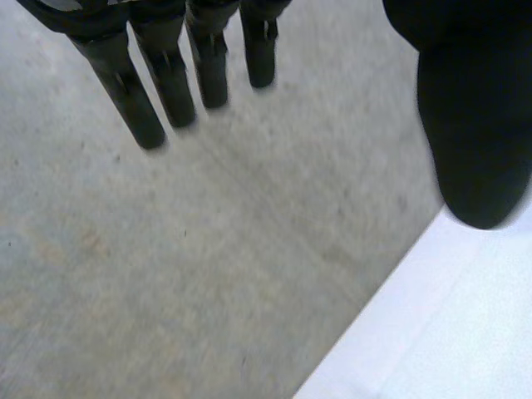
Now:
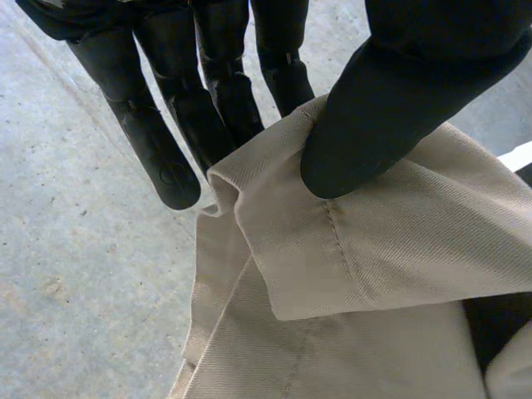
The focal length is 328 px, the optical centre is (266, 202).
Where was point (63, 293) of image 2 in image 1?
[103, 246]
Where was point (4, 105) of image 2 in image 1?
[21, 44]
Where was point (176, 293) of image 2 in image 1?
[224, 244]
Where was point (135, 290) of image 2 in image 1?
[179, 241]
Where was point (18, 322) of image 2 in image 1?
[59, 277]
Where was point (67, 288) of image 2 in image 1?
[107, 240]
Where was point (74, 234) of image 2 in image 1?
[109, 182]
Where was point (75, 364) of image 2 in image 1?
[122, 321]
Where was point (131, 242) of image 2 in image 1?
[171, 188]
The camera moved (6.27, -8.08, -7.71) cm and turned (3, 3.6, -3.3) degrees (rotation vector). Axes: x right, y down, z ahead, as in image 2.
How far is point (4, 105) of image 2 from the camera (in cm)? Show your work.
In image 1: (21, 44)
Lens distortion: small
Corrected for the turn = (21, 44) rotated by (-3, -3.6, 3.3) degrees = (4, 43)
Parallax in y = 43 - 105 = -62 px
Pixels from centre = 43 - 202 = -159 px
Depth = (focal length × move down - pixels from centre × move ahead) / parallax = (328 × (-8.08) - (-159) × (-7.71)) / (-62) = (-2650.24 - 1225.89) / (-62) = -3876.13 / (-62) = 62.5 cm
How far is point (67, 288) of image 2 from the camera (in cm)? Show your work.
In image 1: (107, 240)
Lens distortion: small
Corrected for the turn = (107, 240) rotated by (-3, -3.6, 3.3) degrees = (77, 249)
Parallax in y = 249 - 288 = -39 px
Pixels from centre = 249 - 202 = 47 px
Depth = (focal length × move down - pixels from centre × move ahead) / parallax = (328 × (-8.08) - 47 × (-7.71)) / (-39) = (-2650.24 - (-362.37)) / (-39) = -2287.87 / (-39) = 58.7 cm
